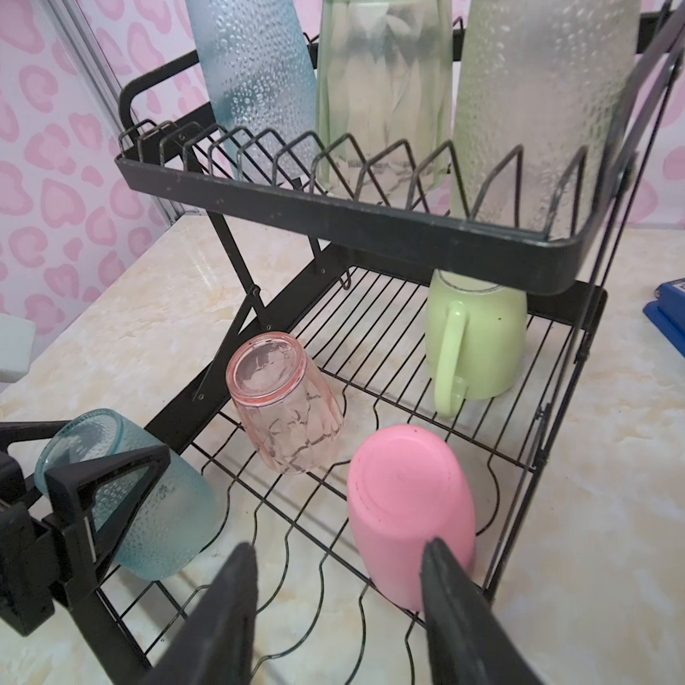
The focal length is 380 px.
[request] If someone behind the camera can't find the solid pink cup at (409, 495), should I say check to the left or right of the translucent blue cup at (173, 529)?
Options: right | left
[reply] right
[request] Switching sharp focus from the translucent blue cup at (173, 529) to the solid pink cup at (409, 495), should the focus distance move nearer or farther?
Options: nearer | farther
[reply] nearer
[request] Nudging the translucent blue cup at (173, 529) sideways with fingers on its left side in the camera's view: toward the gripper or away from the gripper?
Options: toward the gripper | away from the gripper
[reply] toward the gripper
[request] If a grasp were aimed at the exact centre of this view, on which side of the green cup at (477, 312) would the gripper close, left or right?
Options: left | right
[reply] left
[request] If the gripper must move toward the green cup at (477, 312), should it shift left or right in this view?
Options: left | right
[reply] right
